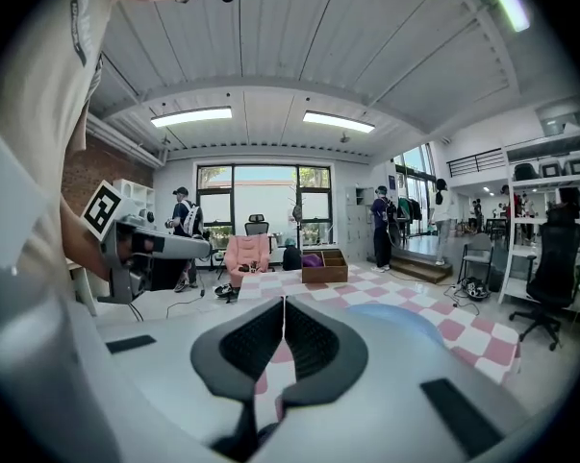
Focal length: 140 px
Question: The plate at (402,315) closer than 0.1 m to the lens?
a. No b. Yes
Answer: a.

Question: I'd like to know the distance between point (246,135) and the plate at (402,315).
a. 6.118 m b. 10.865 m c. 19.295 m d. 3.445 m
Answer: d.

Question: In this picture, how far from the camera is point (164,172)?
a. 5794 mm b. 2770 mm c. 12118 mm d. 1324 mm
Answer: b.

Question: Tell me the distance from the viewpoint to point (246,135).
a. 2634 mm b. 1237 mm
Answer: a.

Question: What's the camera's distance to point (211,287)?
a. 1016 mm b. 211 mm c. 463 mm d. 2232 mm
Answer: d.

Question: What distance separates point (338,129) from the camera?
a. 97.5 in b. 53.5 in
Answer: a.

